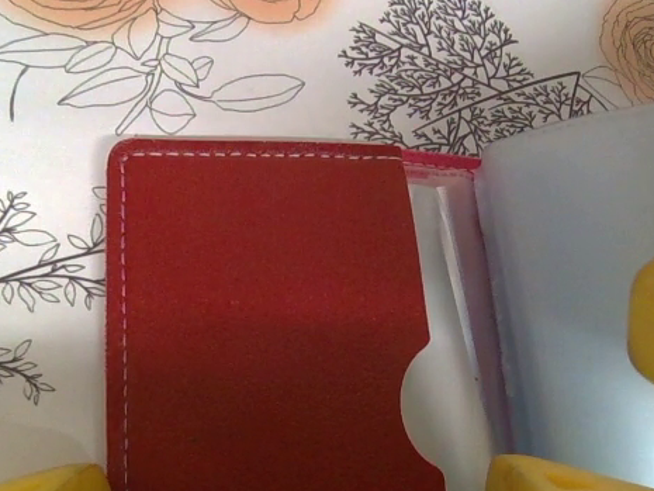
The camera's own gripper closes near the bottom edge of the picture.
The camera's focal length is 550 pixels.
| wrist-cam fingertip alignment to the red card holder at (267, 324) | 0.004 m left, 0.024 m up |
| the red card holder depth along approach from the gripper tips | 0.012 m |
